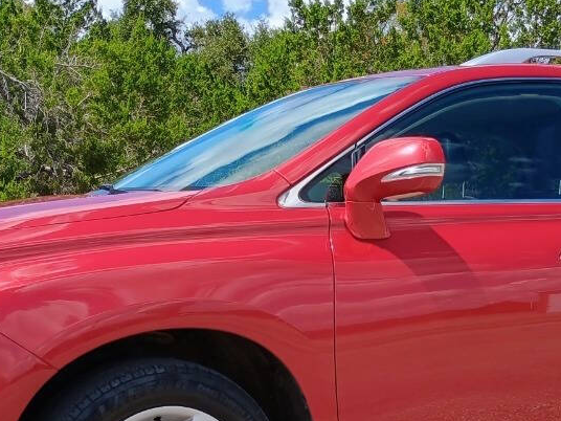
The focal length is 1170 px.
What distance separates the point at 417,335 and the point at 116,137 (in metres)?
10.2

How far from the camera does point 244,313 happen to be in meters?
3.51

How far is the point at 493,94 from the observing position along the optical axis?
13.9ft

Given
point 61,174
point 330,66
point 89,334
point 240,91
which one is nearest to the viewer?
point 89,334

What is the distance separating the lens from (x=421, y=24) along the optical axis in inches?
666

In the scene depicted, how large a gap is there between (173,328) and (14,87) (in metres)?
11.1

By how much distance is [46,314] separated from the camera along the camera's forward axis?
3275 millimetres

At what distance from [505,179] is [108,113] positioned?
10.1 m

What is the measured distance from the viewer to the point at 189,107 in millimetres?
16505

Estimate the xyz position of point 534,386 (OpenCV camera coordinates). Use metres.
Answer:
(0.87, 0.60, 3.92)

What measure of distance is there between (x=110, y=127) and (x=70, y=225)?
10437mm

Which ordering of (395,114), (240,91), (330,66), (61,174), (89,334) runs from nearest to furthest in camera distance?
(89,334) < (395,114) < (61,174) < (330,66) < (240,91)

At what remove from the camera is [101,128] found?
44.8ft

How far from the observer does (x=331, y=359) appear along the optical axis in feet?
11.9

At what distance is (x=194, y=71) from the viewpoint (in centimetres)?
2411

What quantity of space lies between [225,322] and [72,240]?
0.50 m

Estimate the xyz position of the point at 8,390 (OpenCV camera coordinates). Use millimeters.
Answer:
(-743, 493, 3228)

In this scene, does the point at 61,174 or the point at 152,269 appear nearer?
the point at 152,269

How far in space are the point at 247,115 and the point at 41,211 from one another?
141 cm

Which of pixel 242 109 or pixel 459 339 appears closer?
pixel 459 339

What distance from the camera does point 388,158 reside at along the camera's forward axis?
3.59 metres

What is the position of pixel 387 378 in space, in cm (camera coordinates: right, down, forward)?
(34, 54, 369)

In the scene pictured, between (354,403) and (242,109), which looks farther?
(242,109)
